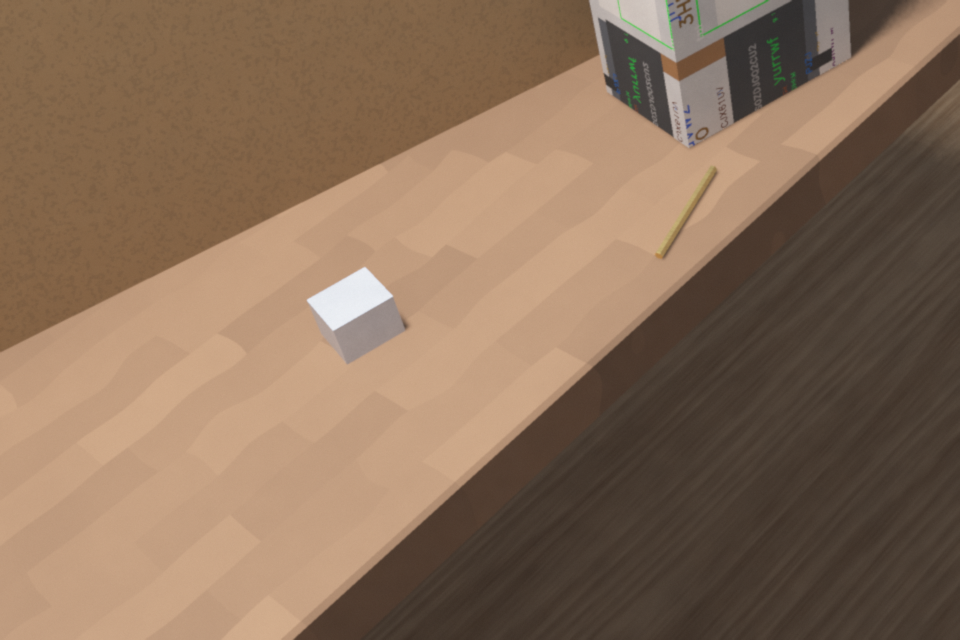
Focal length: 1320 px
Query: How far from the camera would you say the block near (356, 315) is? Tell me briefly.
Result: Estimated at 533 mm.
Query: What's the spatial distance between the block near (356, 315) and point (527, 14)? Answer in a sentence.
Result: I get 192 mm.
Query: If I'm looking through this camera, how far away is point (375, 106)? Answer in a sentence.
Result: Point (375, 106) sits about 624 mm away.
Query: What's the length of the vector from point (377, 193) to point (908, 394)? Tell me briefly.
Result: Somewhere around 812 mm.
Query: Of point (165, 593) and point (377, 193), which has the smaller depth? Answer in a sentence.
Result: Point (165, 593) is in front.
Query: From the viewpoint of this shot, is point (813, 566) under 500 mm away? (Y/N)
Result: N
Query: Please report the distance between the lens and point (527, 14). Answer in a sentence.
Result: The camera is 636 mm from point (527, 14).
